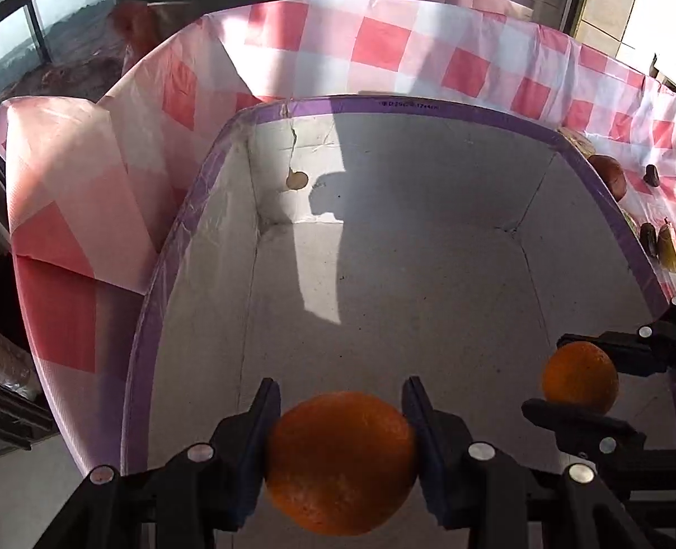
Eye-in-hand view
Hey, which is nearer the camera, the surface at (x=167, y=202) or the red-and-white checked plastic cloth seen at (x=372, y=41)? the surface at (x=167, y=202)
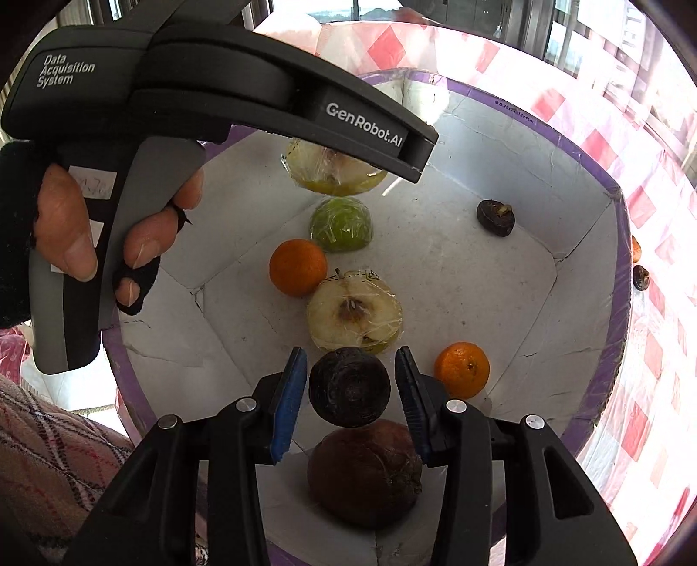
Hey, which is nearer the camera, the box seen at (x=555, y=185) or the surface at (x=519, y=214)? the box seen at (x=555, y=185)
